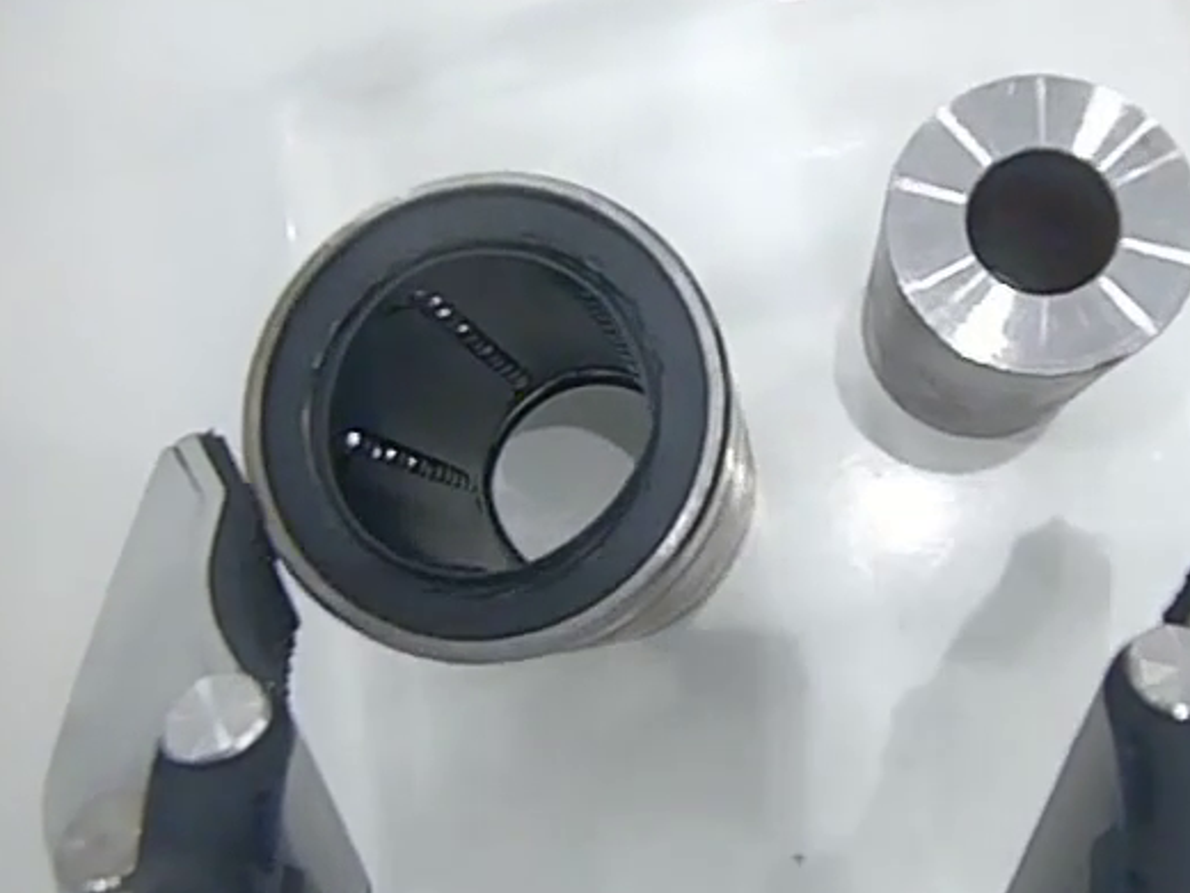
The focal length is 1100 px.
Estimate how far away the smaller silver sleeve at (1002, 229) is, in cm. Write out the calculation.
Physical span ≈ 3.8 cm
Edges: (922, 122), (1109, 371)
Span in pixels = sqrt((1109 - 922)^2 + (371 - 122)^2) = 311 px
Depth = focal length * physical span / span in pixels = 1100 * 3.8 / 311 = 13.4 cm
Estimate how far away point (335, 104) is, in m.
0.194
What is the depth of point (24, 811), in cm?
11.6
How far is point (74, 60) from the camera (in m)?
0.150
